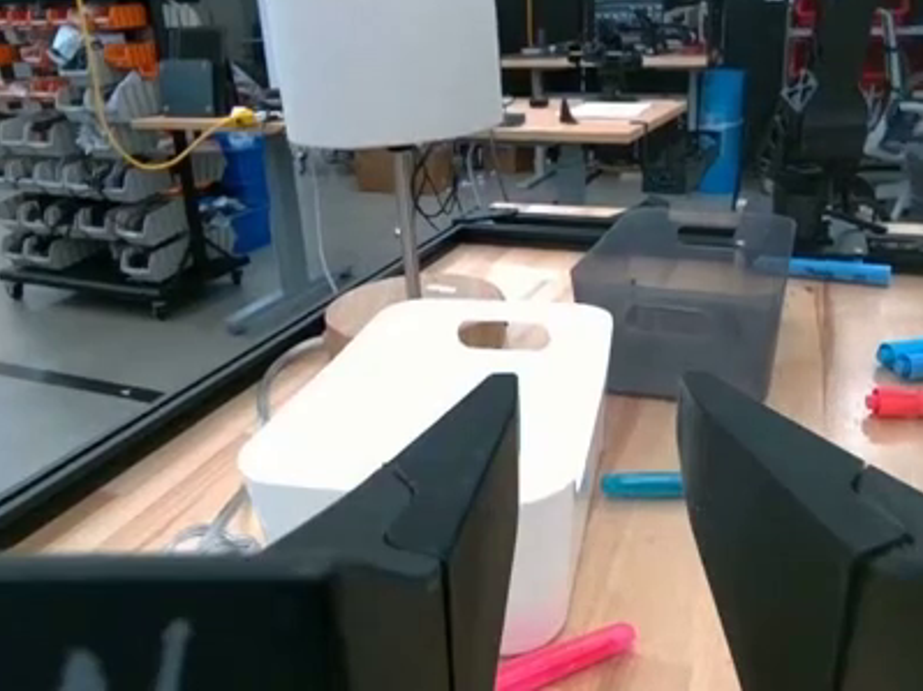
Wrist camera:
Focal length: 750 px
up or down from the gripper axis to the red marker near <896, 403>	down
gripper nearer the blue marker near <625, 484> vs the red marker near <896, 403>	blue marker
